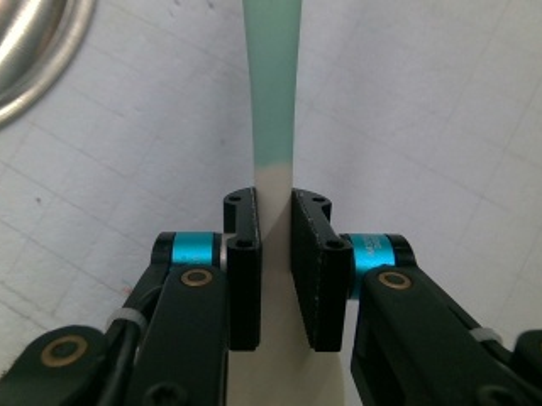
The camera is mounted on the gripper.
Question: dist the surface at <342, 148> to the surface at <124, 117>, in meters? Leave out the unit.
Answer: 0.087

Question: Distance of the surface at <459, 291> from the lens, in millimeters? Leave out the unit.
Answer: 142

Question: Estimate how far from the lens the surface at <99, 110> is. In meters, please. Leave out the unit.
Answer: 0.142

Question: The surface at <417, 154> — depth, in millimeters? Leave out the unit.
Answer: 146

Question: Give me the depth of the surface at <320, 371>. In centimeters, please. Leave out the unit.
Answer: 10.1

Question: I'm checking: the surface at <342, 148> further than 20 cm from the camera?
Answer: No

